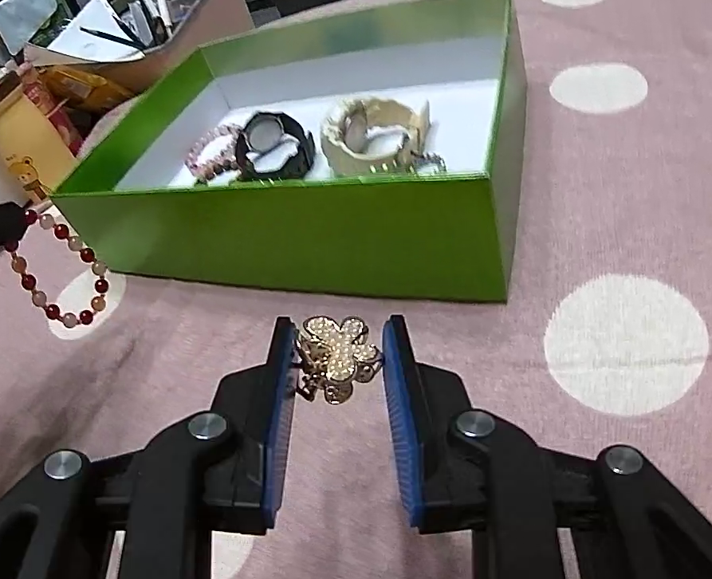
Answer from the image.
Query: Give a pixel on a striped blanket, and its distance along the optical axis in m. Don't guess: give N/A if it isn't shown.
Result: N/A
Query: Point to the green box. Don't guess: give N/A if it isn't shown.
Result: (287, 240)
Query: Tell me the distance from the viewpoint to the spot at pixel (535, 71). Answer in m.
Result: 0.330 m
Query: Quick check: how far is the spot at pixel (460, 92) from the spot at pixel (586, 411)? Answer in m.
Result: 0.251 m
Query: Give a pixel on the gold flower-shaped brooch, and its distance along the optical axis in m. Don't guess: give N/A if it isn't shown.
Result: (339, 356), 0.121 m
